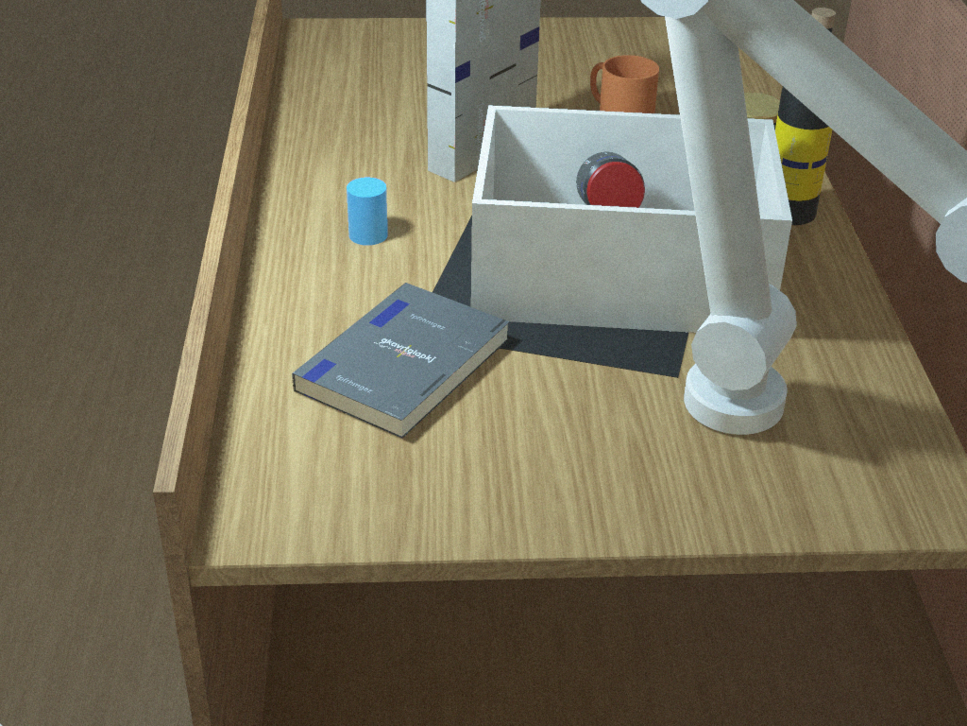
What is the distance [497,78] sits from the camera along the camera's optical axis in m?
2.01

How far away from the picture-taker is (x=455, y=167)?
6.624 feet

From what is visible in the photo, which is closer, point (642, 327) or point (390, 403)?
point (390, 403)

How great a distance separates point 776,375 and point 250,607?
0.79m

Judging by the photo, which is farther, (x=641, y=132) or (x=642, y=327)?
(x=641, y=132)

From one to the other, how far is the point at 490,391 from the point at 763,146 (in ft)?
1.73

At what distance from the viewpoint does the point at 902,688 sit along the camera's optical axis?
2088mm

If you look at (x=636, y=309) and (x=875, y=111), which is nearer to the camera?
(x=875, y=111)

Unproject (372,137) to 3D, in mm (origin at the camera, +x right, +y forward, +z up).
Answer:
(-172, 2141, 350)

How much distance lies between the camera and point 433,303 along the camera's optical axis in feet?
5.68

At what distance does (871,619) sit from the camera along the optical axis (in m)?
2.20

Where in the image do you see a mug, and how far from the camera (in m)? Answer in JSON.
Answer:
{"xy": [626, 84], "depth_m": 2.097}

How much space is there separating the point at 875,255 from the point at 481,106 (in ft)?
2.74

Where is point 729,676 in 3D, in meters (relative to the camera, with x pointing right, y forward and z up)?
(0.375, 2.101, -0.477)

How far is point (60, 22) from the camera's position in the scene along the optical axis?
4.00m

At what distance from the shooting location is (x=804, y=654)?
2.14m

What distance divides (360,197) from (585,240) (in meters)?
0.35

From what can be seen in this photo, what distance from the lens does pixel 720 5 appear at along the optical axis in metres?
1.33

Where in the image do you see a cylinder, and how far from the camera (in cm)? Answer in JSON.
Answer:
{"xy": [367, 211], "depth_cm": 185.8}
